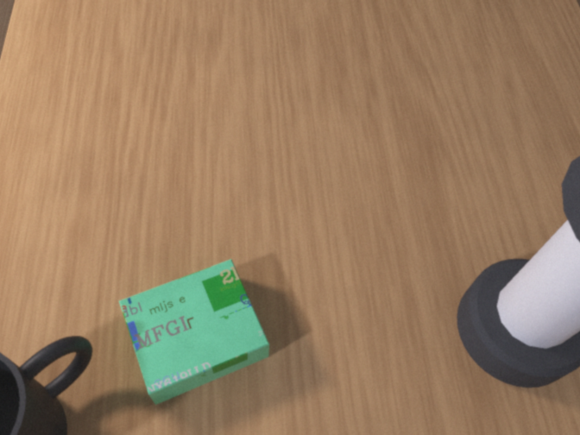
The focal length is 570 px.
1. Camera-to-pixel (576, 335) range?
[1] 230 millimeters
[2] 142 millimeters
[3] 370 millimeters
3
2. How far is it from pixel (541, 256) over to the box @ (193, 330)?
[1] 213 millimeters
[2] 330 millimeters
[3] 89 millimeters
[4] 138 millimeters
1
3. Is pixel (566, 229) set back farther from the camera than the box @ (193, 330)?
[1] Yes
[2] No
2
4. I'd like to know how much farther pixel (45, 91) is than pixel (564, 301) from where the camera is.
[1] 42 millimeters
[2] 113 millimeters
[3] 69 millimeters
[4] 185 millimeters
4
5. is pixel (190, 322) closer than 240 millimeters to the camera
[1] Yes
[2] No
2
6. How much is the distance from pixel (412, 429) to pixel (566, 229)?
[1] 95 millimeters
[2] 162 millimeters
2
7. Give me the depth of pixel (412, 429).
[1] 640 millimeters
[2] 1930 millimeters
[3] 1111 millimeters
[4] 368 millimeters
4
8. What's the camera depth reading for pixel (541, 256)?
[1] 675 millimeters
[2] 322 millimeters
2
